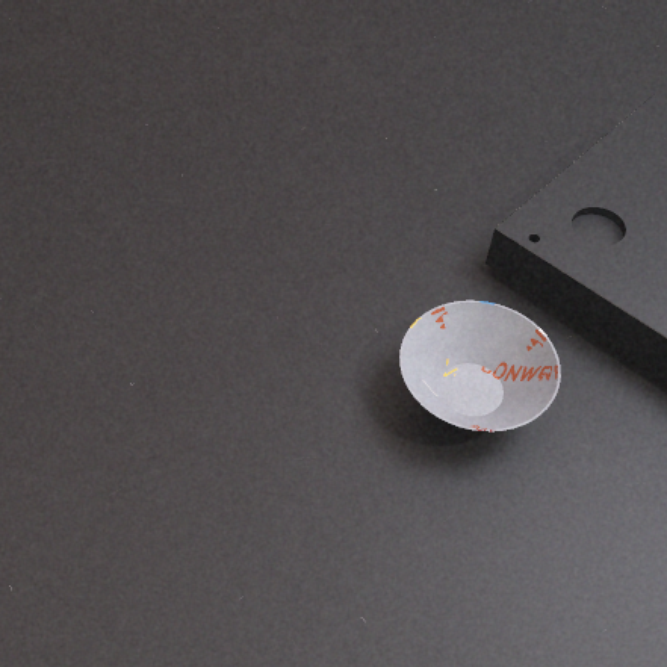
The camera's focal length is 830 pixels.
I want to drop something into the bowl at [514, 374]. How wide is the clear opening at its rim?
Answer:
About 85 mm
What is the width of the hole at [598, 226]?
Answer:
About 33 mm
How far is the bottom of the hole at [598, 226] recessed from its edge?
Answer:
About 6 mm
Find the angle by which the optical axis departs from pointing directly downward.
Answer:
About 37 deg
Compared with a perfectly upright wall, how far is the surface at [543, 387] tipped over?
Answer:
About 41 deg
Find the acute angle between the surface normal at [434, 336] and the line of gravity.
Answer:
About 48 deg
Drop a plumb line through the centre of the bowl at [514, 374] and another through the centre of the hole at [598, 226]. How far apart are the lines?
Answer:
About 131 mm
